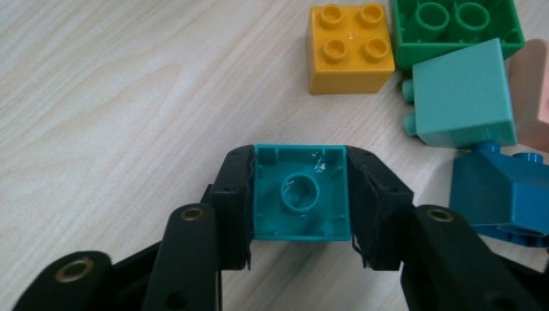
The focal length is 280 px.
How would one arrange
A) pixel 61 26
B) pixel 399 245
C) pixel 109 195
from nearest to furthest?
1. pixel 399 245
2. pixel 109 195
3. pixel 61 26

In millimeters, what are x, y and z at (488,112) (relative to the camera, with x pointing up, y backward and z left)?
(15, -94, -73)

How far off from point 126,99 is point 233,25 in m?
0.062

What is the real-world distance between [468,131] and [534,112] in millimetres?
30

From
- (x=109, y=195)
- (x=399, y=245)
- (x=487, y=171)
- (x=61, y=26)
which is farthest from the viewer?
(x=61, y=26)

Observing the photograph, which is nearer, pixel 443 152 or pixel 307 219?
pixel 307 219

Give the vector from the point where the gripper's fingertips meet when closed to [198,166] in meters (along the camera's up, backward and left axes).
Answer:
(0.003, -0.007, 0.042)

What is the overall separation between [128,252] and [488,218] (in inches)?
5.17

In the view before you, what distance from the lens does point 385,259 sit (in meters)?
0.075

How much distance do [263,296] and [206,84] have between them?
93mm

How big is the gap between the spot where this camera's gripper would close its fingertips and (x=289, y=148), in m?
0.025

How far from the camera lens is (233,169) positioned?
8.4 cm

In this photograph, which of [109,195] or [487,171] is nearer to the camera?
[487,171]

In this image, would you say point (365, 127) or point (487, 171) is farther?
point (365, 127)

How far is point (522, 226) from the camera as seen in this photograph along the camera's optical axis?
8.3 centimetres

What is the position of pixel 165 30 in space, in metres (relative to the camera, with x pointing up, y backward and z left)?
(0.062, -0.138, 0.054)

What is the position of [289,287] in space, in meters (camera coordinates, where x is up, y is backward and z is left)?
(-0.050, -0.107, -0.006)

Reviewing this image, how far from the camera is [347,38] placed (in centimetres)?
11.4

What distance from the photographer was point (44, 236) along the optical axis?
0.113m

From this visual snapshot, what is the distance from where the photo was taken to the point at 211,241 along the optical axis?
61mm

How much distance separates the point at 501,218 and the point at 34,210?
17.3 centimetres

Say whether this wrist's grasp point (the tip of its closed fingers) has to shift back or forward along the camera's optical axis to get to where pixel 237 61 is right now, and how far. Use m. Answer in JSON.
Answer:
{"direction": "forward", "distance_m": 0.020}

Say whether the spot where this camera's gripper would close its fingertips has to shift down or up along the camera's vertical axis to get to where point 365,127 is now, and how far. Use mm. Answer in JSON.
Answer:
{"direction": "up", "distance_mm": 20}

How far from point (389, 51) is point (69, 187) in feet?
0.467

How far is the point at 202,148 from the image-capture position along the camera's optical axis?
0.401 feet

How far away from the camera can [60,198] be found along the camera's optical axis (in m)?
0.117

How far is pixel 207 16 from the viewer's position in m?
0.140
